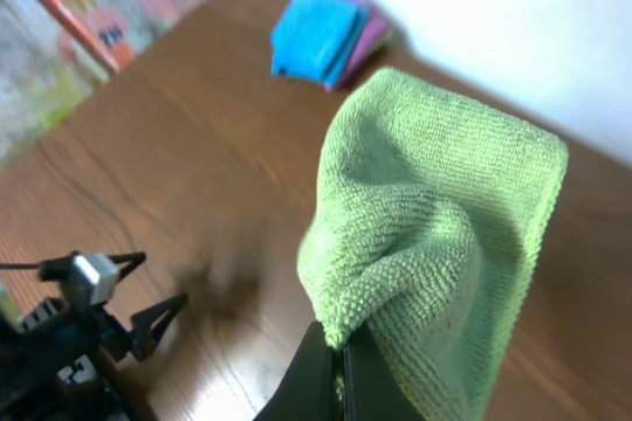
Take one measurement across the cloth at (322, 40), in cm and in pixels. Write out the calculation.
Actual size ≈ 14.3 cm
Edge pixels: (273, 32), (352, 46)
Apparent size = √((352 − 273)² + (46 − 32)²) = 80 px
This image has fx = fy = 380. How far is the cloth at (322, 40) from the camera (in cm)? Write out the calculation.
Distance from the camera = focal length × actual size ÷ apparent size = 380 × 14.3 ÷ 80 = 67.9 cm
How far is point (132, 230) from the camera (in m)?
0.665
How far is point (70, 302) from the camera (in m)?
0.401
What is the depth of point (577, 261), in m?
0.515
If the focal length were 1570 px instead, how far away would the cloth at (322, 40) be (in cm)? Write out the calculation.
Distance from the camera = focal length × actual size ÷ apparent size = 1570 × 14.3 ÷ 80 = 280.6 cm
